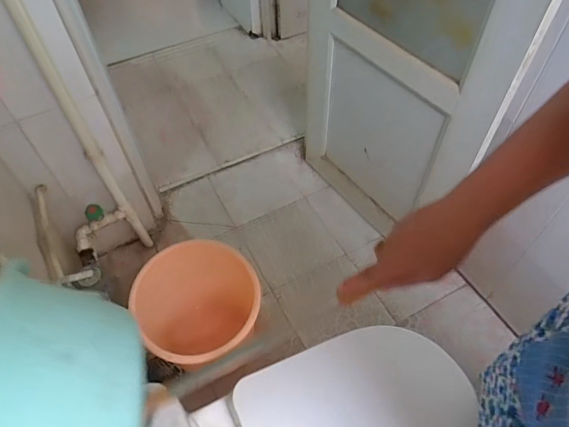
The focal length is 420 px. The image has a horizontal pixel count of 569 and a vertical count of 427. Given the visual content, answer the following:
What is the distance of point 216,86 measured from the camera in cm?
201.5

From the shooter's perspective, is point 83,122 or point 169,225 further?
point 169,225

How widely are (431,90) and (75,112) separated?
89.2 centimetres

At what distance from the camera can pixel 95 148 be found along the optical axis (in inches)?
45.80

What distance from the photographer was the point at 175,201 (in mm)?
1618

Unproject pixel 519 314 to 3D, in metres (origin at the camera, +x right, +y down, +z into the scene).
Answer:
(0.738, 0.316, 1.311)

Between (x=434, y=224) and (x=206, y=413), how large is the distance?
2.125 feet

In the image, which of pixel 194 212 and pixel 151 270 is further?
pixel 194 212

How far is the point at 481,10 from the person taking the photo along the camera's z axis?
882mm

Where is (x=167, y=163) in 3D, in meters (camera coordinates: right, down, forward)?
(-0.469, -0.199, 1.677)

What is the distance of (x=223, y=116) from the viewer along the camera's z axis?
6.175 feet

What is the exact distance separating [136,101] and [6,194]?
916 millimetres

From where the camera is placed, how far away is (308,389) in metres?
0.808

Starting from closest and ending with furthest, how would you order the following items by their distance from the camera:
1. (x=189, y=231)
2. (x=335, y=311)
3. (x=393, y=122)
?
1. (x=393, y=122)
2. (x=335, y=311)
3. (x=189, y=231)

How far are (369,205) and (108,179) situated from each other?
0.869 meters

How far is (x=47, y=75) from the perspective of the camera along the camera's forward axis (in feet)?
3.201

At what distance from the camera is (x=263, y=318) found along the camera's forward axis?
4.441 ft

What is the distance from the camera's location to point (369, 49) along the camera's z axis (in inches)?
43.29

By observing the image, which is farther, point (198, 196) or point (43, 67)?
point (198, 196)

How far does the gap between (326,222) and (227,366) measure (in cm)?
62.2

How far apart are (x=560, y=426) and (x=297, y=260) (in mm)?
1120

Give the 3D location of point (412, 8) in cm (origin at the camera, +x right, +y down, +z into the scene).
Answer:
(28.1, -45.1, 92.0)

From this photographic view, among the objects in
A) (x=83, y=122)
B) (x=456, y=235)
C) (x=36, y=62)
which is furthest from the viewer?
(x=83, y=122)
